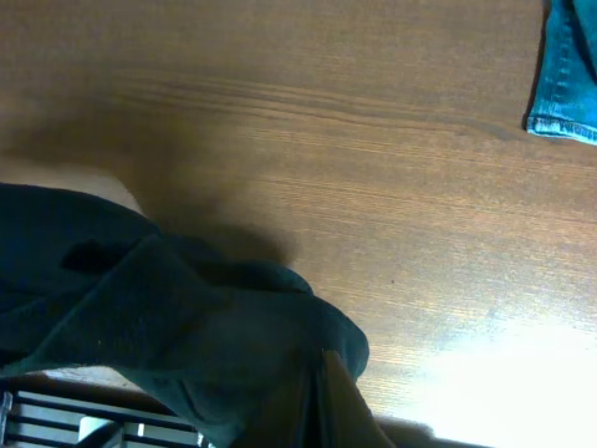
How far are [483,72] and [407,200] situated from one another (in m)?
0.153

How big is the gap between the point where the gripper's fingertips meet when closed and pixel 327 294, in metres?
0.329

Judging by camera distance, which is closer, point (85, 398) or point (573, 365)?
point (573, 365)

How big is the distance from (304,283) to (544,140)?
282mm

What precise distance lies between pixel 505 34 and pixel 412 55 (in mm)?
97

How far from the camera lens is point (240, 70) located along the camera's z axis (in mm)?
438

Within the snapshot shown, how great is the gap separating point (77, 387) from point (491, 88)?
1.787ft

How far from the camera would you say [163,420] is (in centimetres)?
41.8

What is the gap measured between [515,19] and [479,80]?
0.073 m

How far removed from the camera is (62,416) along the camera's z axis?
431 millimetres

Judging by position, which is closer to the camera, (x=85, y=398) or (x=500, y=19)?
(x=500, y=19)

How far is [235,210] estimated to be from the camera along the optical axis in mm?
434

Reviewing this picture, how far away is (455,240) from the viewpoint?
405 millimetres

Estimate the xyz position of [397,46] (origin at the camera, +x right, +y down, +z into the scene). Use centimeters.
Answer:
(10.4, -18.6, 41.8)

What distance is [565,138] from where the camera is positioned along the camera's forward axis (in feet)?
1.292

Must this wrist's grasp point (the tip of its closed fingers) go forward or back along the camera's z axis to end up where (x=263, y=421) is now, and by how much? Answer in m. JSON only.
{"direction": "back", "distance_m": 0.034}

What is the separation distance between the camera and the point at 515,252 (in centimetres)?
39.7

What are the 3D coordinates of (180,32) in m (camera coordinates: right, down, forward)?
(-0.129, -0.211, 0.448)

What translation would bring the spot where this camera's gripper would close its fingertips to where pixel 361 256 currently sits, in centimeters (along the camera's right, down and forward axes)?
(6.2, -0.1, 32.1)

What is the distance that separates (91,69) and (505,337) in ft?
1.742

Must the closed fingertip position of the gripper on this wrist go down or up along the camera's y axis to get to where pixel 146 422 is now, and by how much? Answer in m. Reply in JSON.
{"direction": "down", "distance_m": 0.170}

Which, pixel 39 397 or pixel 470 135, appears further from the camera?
pixel 39 397

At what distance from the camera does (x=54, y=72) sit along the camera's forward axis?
46.5 cm

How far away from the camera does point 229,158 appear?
437mm

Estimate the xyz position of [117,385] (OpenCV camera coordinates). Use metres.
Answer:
(-0.196, 0.175, 0.442)
